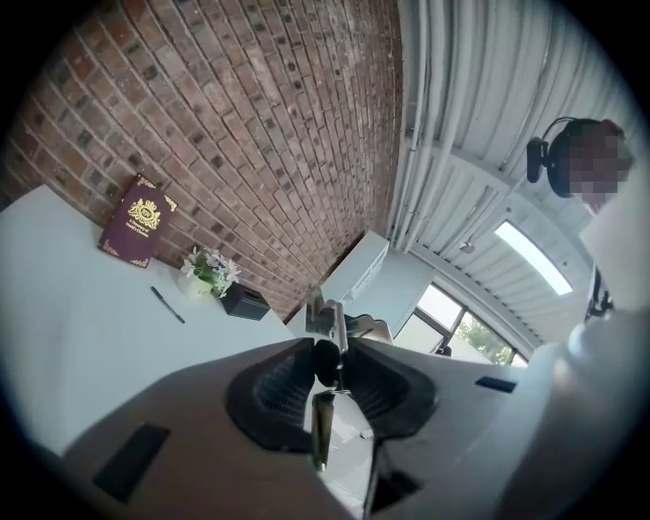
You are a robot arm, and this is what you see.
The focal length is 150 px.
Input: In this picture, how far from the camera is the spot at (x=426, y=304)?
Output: approximately 257.7 centimeters
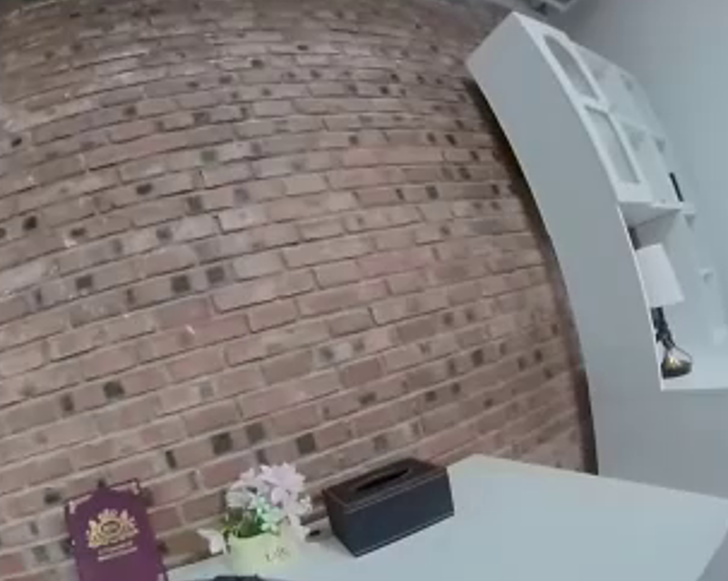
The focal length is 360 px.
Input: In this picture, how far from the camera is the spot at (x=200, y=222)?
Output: approximately 77.2 centimeters
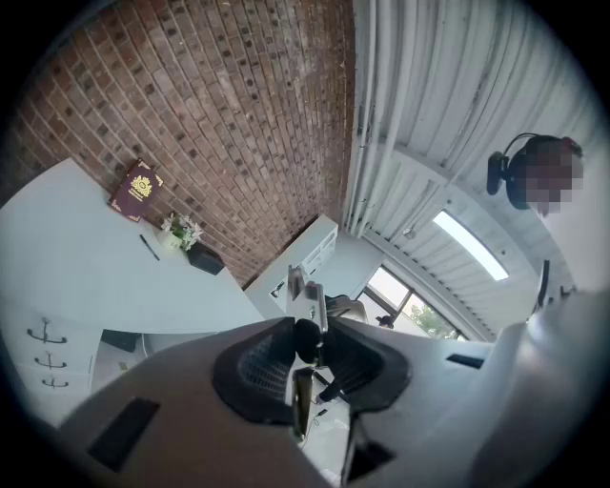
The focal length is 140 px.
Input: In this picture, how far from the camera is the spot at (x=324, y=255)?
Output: approximately 220.1 centimeters
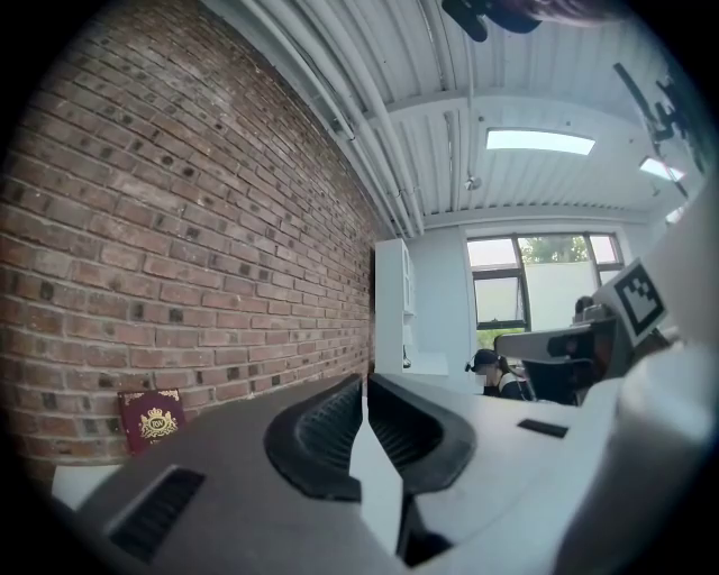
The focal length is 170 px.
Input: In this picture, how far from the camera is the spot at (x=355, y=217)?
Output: approximately 137.0 centimeters
